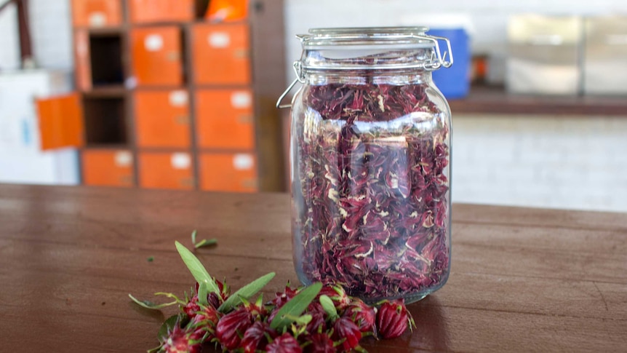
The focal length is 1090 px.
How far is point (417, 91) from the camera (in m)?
0.831
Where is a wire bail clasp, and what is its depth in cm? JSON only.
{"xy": [292, 85], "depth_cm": 88.4}
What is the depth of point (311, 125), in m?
0.821
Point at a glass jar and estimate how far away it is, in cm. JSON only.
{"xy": [371, 162], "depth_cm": 79.7}
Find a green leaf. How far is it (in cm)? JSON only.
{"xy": [246, 292], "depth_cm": 79.0}
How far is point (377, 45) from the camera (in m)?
0.800
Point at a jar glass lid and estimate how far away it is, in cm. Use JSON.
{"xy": [372, 49], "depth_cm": 80.0}
